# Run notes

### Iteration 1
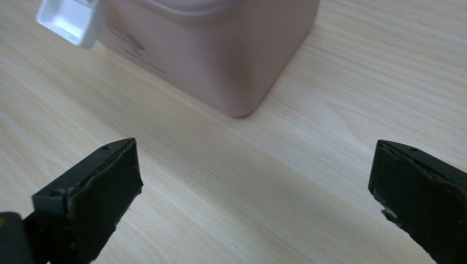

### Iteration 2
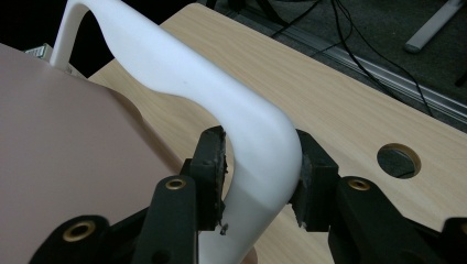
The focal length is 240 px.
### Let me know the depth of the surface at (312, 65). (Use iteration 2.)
It's roughly 41.0 centimetres from the lens.

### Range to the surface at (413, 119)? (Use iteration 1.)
Its depth is about 19.7 centimetres.

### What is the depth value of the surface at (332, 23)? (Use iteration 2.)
Maybe 134.3 centimetres.

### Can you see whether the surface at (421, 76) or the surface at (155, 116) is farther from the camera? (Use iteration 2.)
My answer is the surface at (421, 76).

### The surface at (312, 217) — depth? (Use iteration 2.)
About 7.8 centimetres.

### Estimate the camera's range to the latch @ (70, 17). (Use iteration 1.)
About 14.9 centimetres from the camera.

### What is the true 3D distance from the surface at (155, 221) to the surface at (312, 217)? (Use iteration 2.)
Around 5.0 centimetres, point to point.

